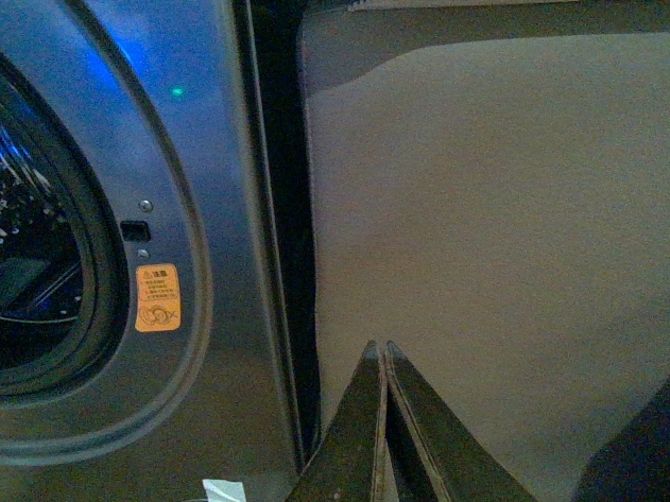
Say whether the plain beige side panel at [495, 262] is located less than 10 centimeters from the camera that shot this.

No.

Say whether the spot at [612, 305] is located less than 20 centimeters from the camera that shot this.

No.

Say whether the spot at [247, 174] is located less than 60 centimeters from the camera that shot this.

Yes.

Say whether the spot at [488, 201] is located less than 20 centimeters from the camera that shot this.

No.

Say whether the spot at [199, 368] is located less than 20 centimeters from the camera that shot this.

No.

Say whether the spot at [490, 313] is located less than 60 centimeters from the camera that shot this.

Yes.

